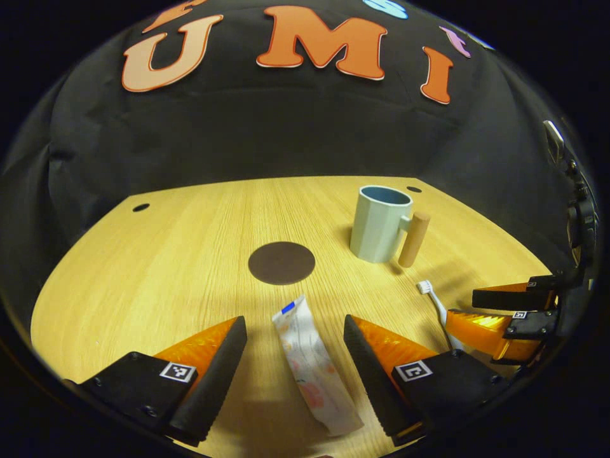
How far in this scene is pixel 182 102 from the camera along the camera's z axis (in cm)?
38.4

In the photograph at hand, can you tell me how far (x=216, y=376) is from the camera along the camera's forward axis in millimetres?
65

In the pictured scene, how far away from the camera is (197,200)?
445mm

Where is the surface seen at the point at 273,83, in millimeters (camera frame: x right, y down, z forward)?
(-78, -457, 418)

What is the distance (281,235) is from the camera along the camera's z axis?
32.8cm

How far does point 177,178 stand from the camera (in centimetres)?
51.6

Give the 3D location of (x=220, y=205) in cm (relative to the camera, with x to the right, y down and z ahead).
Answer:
(-18.8, -6.0, 42.3)

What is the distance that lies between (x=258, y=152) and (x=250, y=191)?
0.475ft

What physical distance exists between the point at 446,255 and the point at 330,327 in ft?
0.823

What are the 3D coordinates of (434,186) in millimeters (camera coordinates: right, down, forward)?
(483, -182, 633)

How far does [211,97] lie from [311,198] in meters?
0.431

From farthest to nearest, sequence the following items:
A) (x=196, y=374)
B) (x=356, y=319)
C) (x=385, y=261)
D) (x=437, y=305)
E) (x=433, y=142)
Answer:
(x=433, y=142) > (x=385, y=261) > (x=437, y=305) > (x=356, y=319) > (x=196, y=374)

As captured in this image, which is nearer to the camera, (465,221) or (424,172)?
(465,221)

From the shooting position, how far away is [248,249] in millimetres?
293

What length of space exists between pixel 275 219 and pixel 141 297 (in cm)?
27.1

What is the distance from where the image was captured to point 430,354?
0.073 metres

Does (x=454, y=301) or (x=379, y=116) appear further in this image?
(x=379, y=116)

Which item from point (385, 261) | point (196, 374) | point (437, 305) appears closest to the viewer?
point (196, 374)

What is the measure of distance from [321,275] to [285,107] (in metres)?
0.507

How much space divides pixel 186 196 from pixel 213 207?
13.4 cm

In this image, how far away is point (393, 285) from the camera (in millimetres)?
236

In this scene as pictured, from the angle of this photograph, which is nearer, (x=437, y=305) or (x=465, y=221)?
(x=437, y=305)

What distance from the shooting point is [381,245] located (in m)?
0.259
